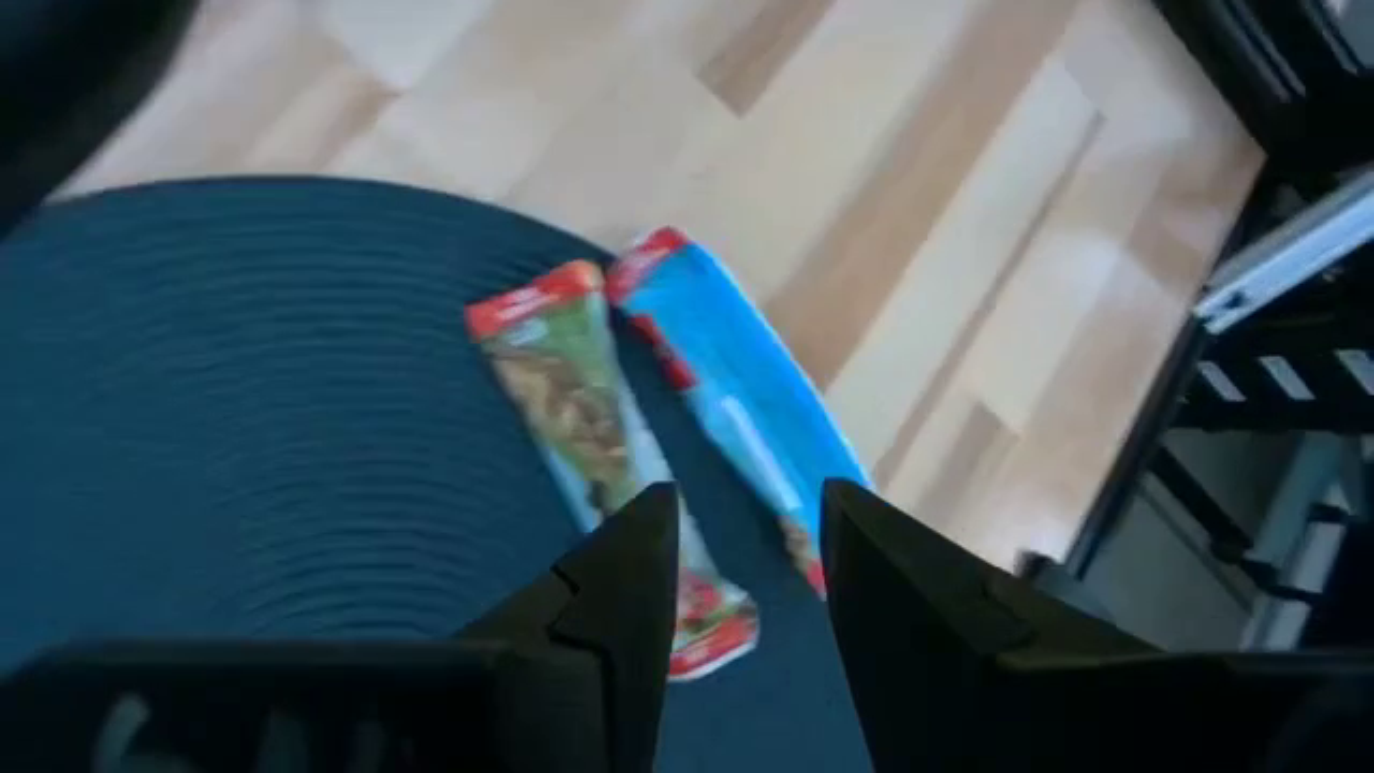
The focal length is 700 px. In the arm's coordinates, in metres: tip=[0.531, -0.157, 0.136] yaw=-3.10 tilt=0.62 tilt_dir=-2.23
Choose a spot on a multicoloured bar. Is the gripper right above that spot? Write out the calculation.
Multicoloured bar: pixel (585, 409)
Spot straight below the gripper: (570, 491)
Error right in the image: about 0.002 m
Error up in the image: about 0.026 m
Image right, in the arm's axes = (cos(yaw), sin(yaw)) = (cos(-3.10), sin(-3.10)) = (-0.999, -0.042)
Image up, in the arm's axes = (-sin(yaw), cos(yaw)) = (0.042, -0.999)
Move = error right * image right + error up * image up = 0.002 * (-0.999, -0.042) + 0.026 * (0.042, -0.999) = (-0.001, -0.026) m
Goal = tip + move = (0.531, -0.157) + (-0.001, -0.026) = (0.530, -0.183) m
Distance to move = sqrt((-0.001)^2 + (-0.026)^2) = 0.026 m
Lined up (within 0.02 m)? 0.026 >= 0.02, so no
